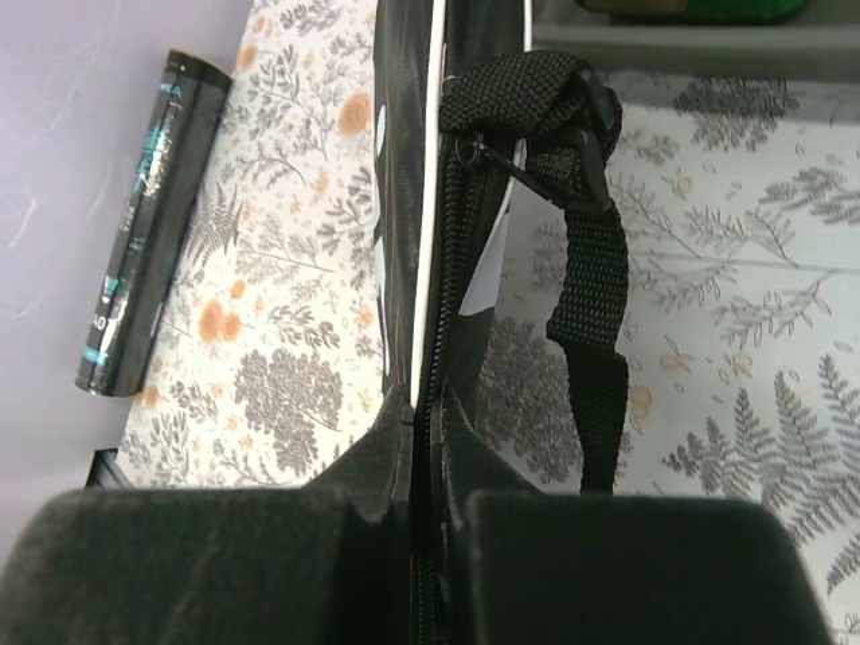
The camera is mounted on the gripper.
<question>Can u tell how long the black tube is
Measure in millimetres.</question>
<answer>The span of the black tube along its longest direction is 387 mm.</answer>
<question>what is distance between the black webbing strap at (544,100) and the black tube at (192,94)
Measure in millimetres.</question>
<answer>The segment joining the black webbing strap at (544,100) and the black tube at (192,94) has a length of 568 mm.</answer>
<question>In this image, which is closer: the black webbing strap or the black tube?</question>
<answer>The black webbing strap and the black tube differ in depth, and the closer of them is the black webbing strap.</answer>
